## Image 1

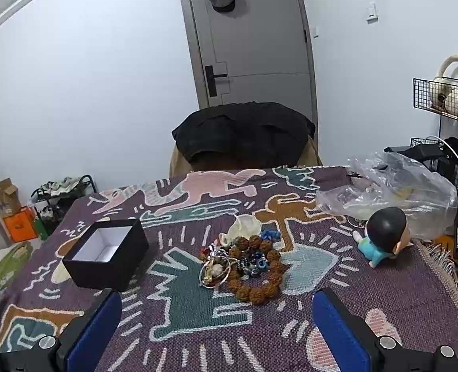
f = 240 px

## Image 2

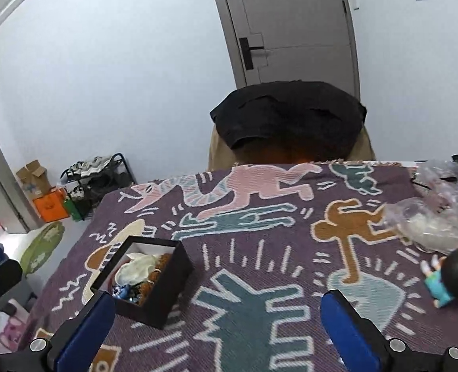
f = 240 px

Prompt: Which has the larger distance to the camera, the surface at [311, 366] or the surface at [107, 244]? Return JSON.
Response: {"estimate": "surface at [107, 244]"}

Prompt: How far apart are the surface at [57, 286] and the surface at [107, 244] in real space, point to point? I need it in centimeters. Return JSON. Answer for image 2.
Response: {"estimate_cm": 14.1}

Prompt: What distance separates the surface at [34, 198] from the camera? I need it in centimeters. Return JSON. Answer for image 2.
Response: {"estimate_cm": 205.3}

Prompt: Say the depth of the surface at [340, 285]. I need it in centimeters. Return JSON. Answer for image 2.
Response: {"estimate_cm": 28.3}

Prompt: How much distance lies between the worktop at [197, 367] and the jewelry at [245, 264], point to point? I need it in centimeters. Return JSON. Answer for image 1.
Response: {"estimate_cm": 15.6}

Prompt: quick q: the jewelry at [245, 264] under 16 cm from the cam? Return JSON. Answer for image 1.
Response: {"estimate": false}

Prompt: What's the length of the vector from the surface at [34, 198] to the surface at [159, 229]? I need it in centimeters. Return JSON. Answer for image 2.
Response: {"estimate_cm": 253.1}

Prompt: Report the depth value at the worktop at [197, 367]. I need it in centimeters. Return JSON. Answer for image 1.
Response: {"estimate_cm": 20.2}

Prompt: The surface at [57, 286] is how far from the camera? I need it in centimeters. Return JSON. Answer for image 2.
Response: {"estimate_cm": 35.7}

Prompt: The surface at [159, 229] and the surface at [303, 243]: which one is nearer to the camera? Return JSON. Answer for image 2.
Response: {"estimate": "surface at [303, 243]"}

